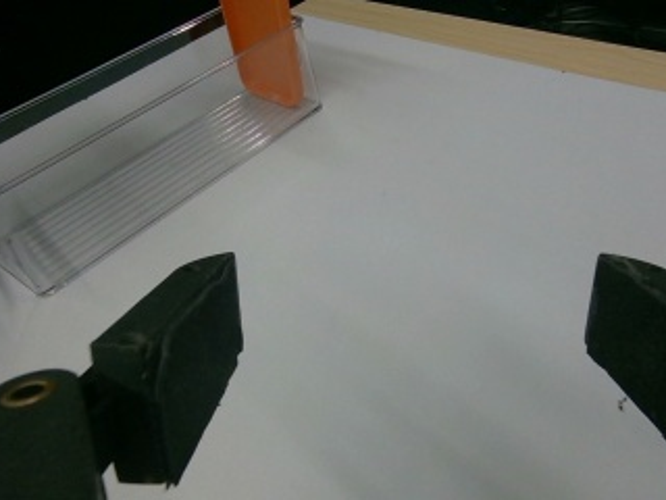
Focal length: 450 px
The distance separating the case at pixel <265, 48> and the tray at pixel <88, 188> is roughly 179 millimeters.
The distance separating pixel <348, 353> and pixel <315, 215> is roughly 105 millimeters.
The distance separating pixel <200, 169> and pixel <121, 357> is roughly 316 millimeters.
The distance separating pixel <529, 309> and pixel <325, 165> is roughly 179 millimeters.
